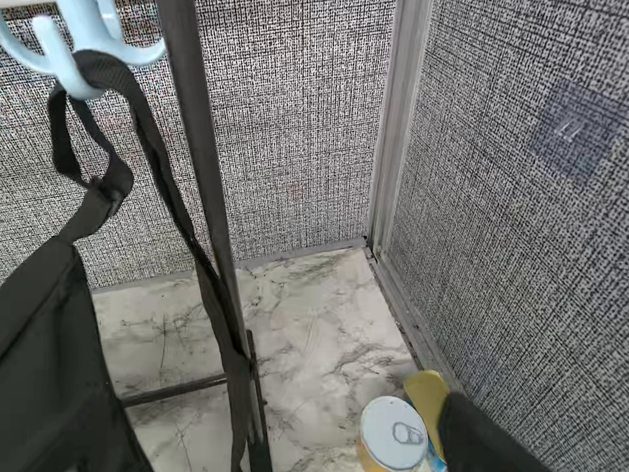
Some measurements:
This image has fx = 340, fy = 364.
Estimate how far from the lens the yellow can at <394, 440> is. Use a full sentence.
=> Relative to the camera, the yellow can at <394, 440> sits at a depth of 419 millimetres.
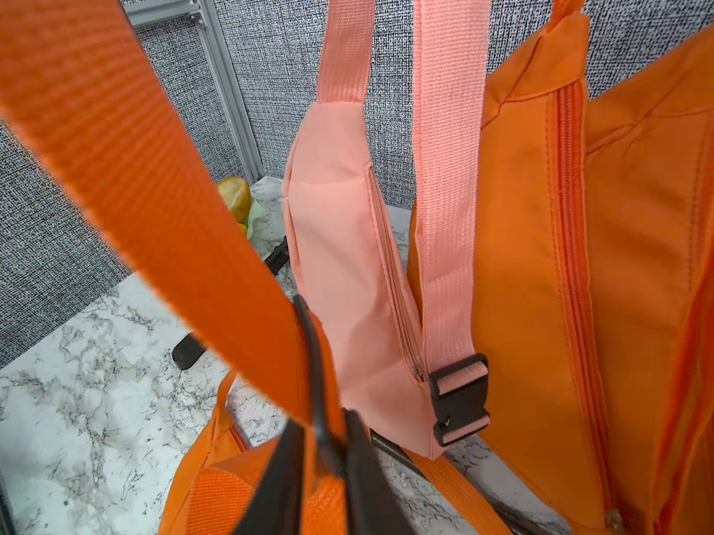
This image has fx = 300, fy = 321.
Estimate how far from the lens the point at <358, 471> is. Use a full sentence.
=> Relative to the camera, the point at <358, 471> sits at a depth of 70 millimetres.
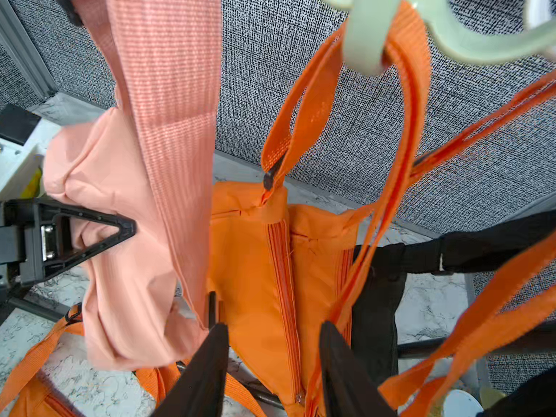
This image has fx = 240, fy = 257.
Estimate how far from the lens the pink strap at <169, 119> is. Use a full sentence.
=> Relative to the camera, the pink strap at <169, 119> sits at a depth of 98 millimetres.
